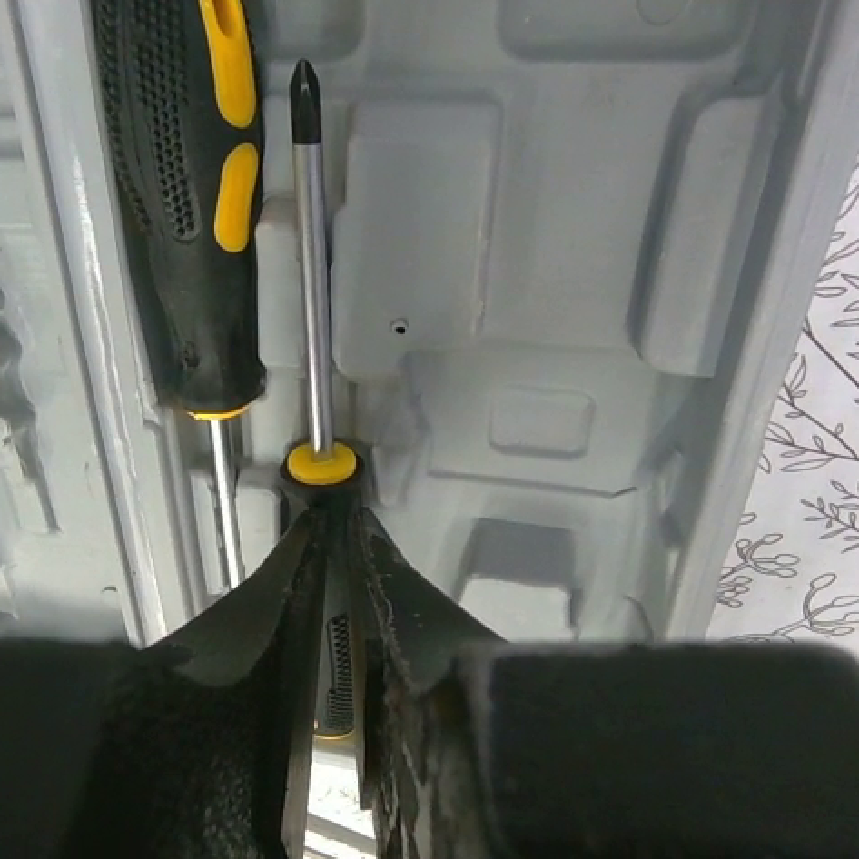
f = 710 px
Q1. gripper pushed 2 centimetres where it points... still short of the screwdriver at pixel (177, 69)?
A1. Yes.

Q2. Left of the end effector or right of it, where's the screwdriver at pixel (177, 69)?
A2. Left.

